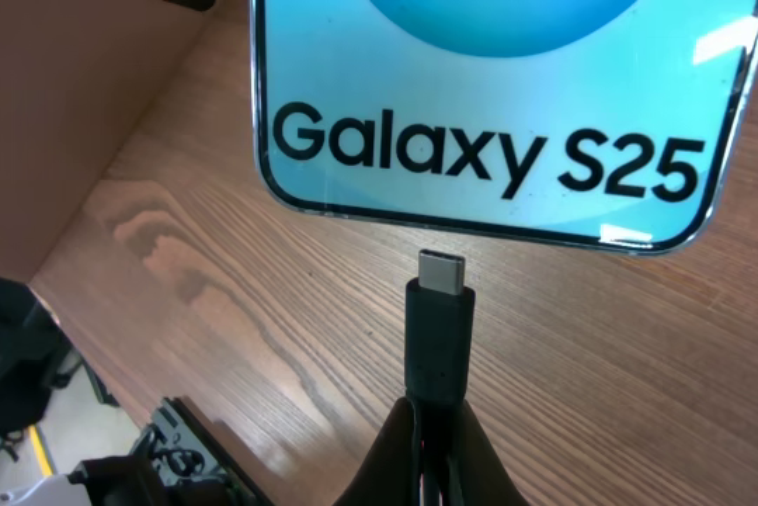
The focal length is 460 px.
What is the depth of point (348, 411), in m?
0.430
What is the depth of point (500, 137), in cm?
6.5
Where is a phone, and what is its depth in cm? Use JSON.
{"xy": [527, 120], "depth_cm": 6.4}
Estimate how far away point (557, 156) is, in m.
0.065
